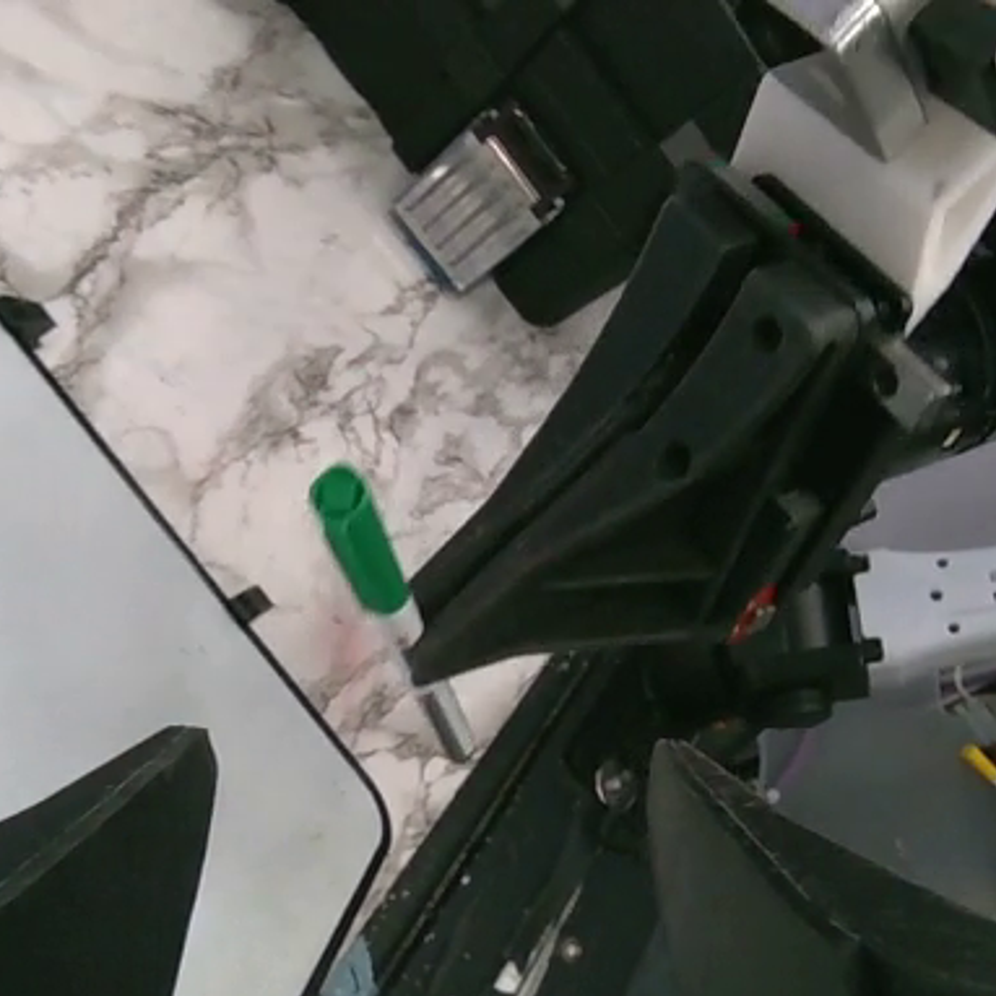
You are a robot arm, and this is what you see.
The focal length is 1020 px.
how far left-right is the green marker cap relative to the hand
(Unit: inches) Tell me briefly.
0.7 inches to the left.
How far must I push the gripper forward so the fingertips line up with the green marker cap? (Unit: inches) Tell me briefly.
2.7 inches or so.
